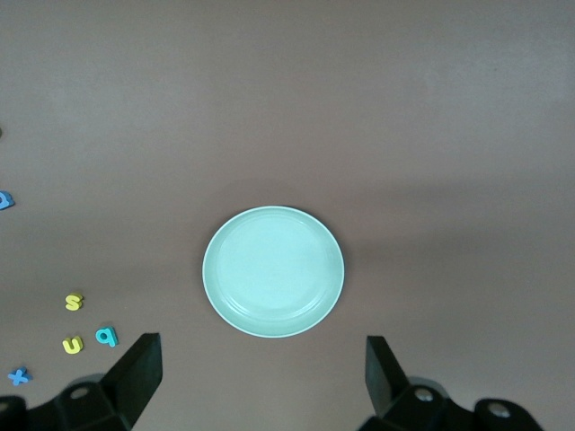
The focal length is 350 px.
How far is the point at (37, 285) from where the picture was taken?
Approx. 51.0 cm.
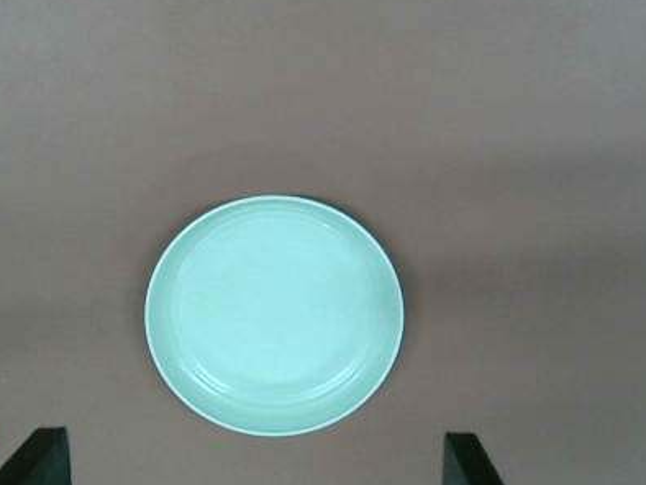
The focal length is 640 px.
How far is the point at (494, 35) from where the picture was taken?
Approx. 46.2 cm.
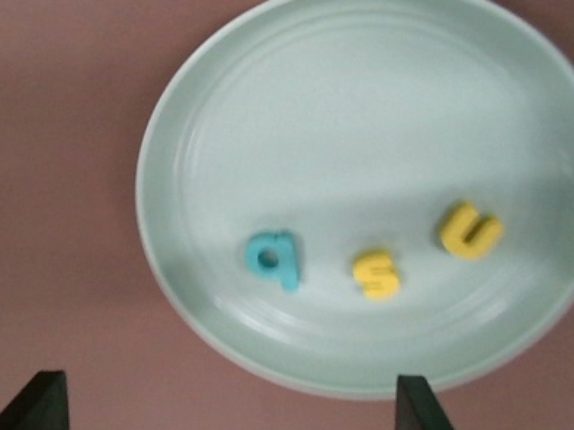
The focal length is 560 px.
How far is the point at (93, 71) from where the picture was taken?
Approx. 24.6 cm.
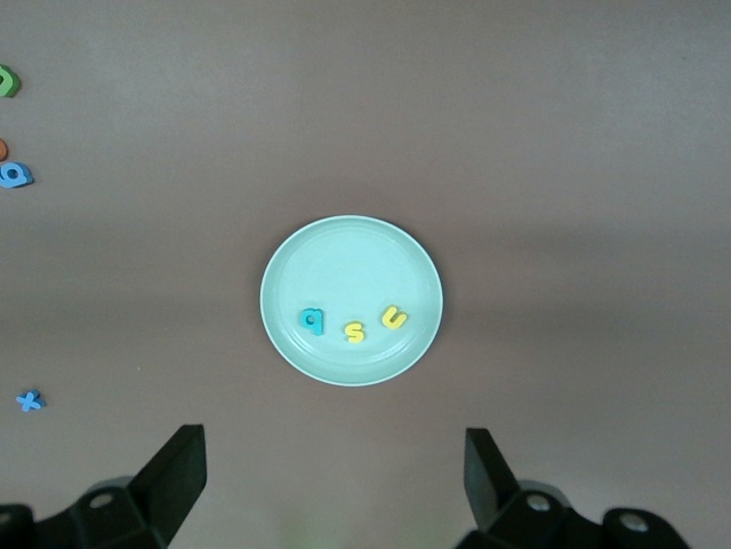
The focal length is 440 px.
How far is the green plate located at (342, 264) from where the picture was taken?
Approx. 49.2 cm.
